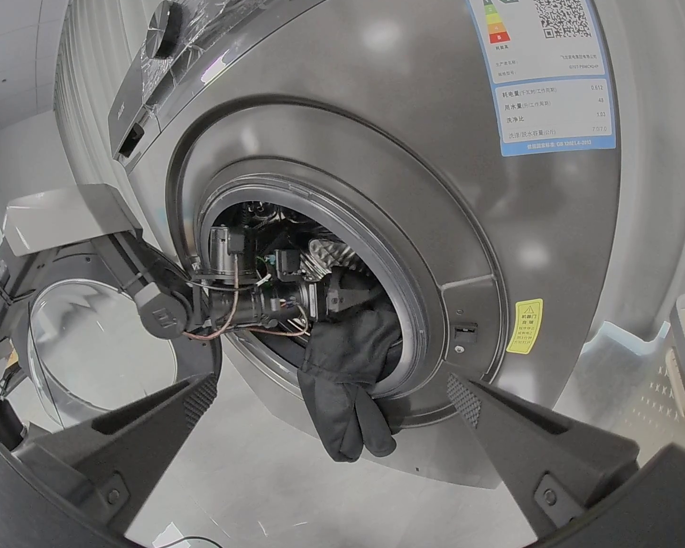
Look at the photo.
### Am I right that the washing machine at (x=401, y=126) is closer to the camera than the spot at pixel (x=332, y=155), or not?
yes

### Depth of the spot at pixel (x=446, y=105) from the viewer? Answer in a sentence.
The distance between the camera and the spot at pixel (x=446, y=105) comes out to 10.6cm.

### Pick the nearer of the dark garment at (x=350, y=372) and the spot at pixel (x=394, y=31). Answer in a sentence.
Between the dark garment at (x=350, y=372) and the spot at pixel (x=394, y=31), the one closer to the camera is the spot at pixel (x=394, y=31).

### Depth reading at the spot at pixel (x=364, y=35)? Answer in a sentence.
Seen from the camera, the spot at pixel (x=364, y=35) lies at a depth of 9.8cm.

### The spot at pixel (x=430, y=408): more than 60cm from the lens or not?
no

